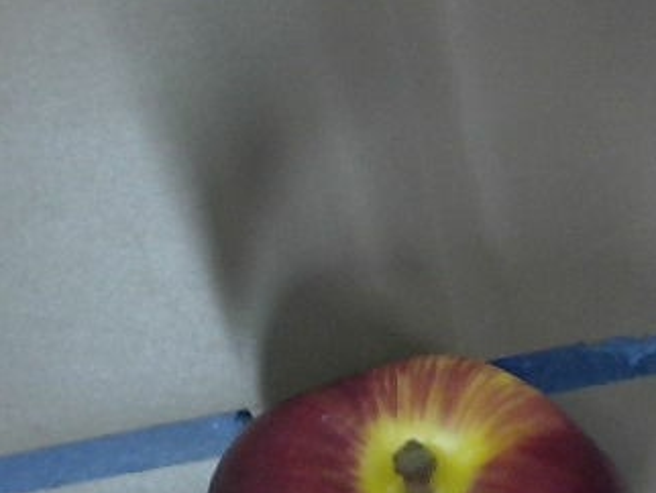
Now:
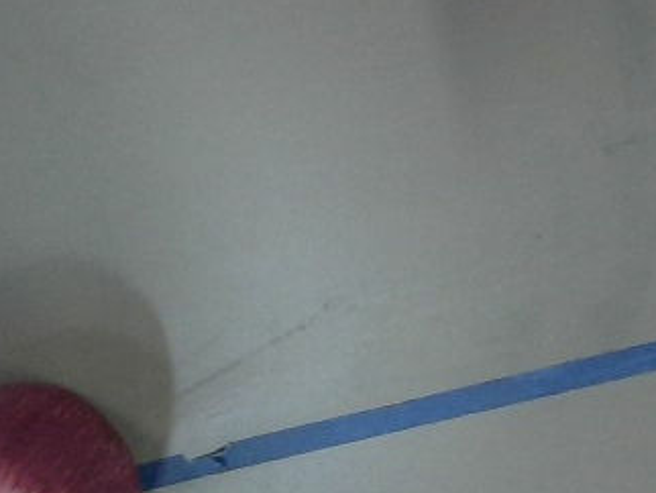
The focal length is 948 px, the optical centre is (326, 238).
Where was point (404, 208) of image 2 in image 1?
out of view
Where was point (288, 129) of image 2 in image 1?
out of view
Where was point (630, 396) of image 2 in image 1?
out of view
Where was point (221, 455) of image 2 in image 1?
out of view
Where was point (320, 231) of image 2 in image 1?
out of view
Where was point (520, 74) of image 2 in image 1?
out of view
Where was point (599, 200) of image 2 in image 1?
out of view
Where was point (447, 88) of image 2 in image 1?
out of view
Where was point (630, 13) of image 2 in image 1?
out of view
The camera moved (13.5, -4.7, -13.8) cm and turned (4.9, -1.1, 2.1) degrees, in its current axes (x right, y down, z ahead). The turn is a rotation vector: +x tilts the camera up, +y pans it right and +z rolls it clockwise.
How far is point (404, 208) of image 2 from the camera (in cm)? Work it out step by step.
Match in image 1: out of view, so can't triangulate
Depth ≈ 27.9 cm
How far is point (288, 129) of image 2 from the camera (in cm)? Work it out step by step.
Match in image 1: out of view, so can't triangulate
Depth ≈ 27.3 cm
